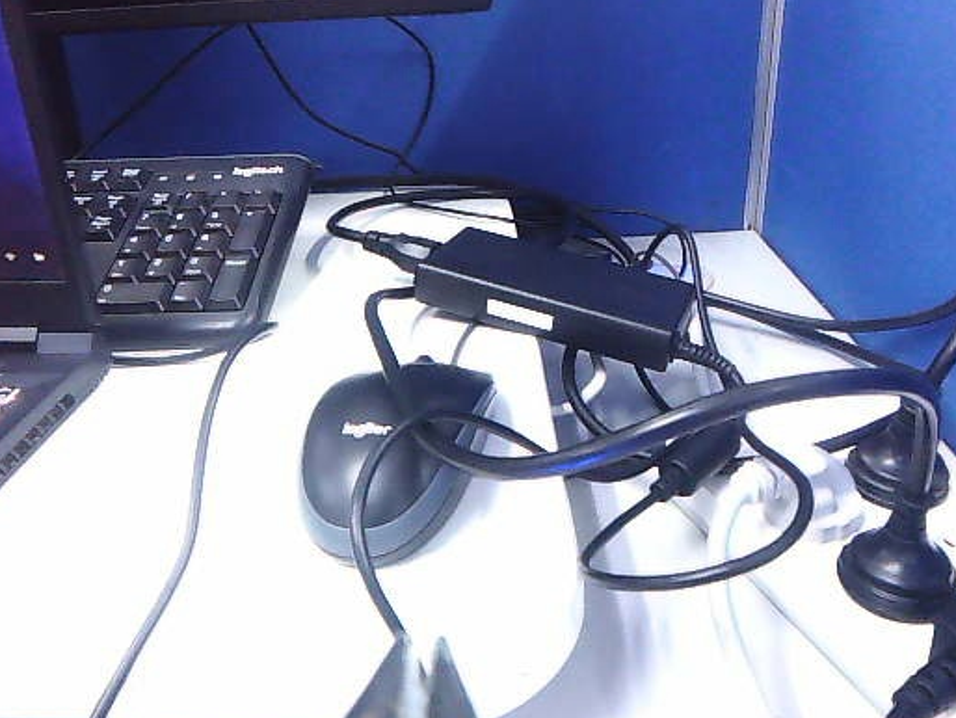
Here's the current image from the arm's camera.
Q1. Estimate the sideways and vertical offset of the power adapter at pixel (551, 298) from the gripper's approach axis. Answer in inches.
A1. right by 1.1, then down by 4.6

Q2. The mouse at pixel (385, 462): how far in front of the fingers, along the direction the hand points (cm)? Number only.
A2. 14.3

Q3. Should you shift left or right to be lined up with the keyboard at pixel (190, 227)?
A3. left

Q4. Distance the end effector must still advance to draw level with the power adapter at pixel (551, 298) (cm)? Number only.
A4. 27.9

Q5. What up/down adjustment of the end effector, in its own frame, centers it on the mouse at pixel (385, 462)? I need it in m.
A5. down by 0.099

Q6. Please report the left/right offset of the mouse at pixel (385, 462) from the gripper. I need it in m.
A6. left by 0.030

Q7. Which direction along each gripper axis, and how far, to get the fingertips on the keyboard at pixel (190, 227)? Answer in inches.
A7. left by 6.5, then down by 4.6, then forward by 13.8

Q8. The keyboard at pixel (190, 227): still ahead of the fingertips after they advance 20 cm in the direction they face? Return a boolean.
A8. True

